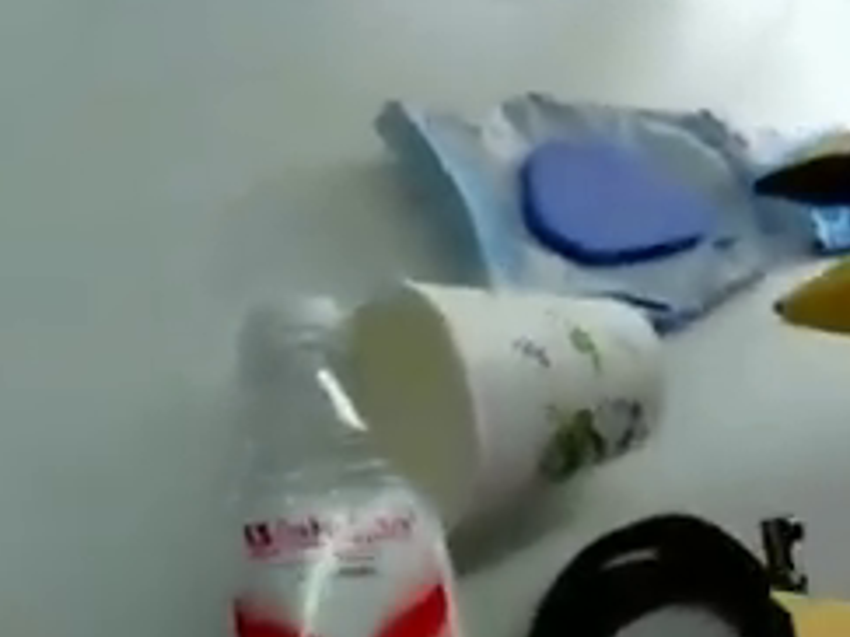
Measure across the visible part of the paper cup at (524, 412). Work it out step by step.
Physical span: about 5.5 cm
Opposite edges: (473, 293), (555, 482)
Span in the image = sqrt((555 - 473)^2 + (482 - 293)^2) = 206 px
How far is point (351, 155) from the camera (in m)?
0.315
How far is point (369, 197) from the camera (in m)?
0.300
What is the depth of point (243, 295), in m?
0.257
